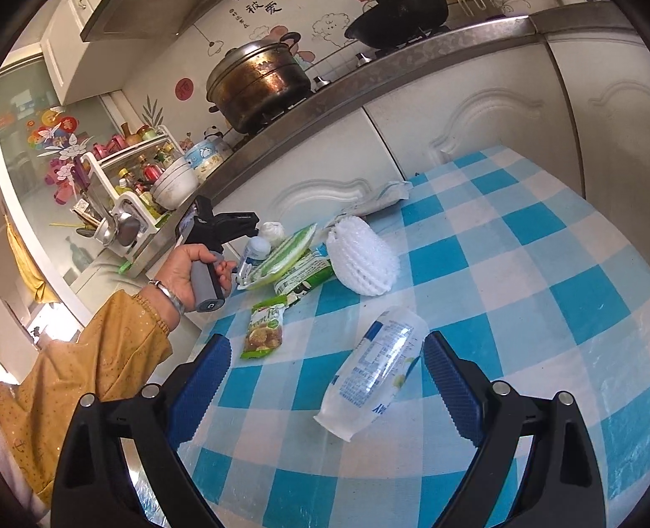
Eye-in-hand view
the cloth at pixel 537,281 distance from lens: 15.1 centimetres
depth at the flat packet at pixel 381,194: 36.9 centimetres
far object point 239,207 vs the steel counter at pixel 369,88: Point 239,207
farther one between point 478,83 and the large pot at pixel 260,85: The large pot at pixel 260,85
